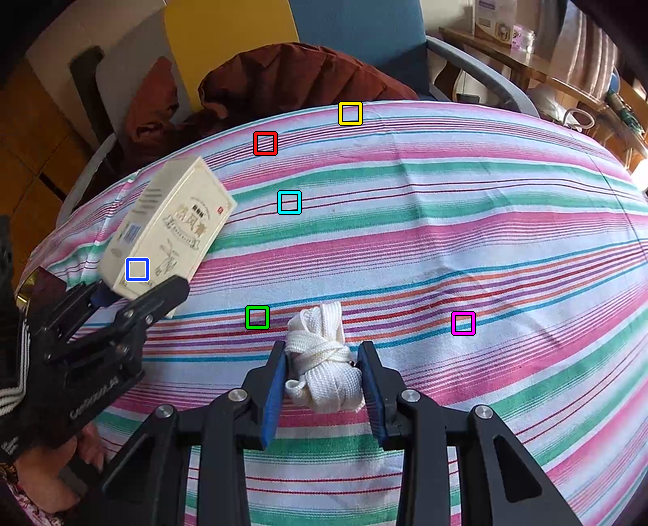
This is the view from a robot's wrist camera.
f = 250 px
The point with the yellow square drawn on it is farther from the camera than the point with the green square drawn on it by 7.5 centimetres.
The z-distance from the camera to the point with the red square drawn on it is 21.5 centimetres.
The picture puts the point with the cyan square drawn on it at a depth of 17.5 centimetres.
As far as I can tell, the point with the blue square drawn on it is 11.5 centimetres from the camera.
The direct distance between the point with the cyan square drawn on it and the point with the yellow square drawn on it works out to 13.6 centimetres.
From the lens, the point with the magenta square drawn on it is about 12.1 centimetres away.
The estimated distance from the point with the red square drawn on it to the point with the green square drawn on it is 17.5 centimetres.
